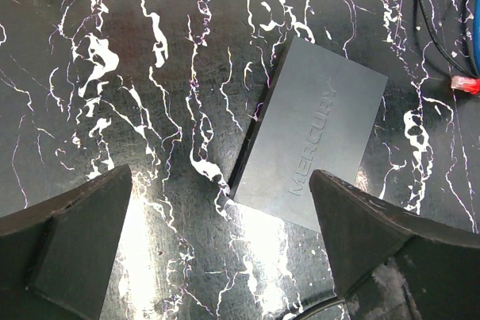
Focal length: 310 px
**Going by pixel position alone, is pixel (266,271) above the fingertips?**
No.

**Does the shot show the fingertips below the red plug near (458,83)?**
Yes.

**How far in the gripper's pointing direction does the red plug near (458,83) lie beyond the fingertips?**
Around 16.9 cm forward.

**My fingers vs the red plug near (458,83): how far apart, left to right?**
Best guess: 24.3 cm right.

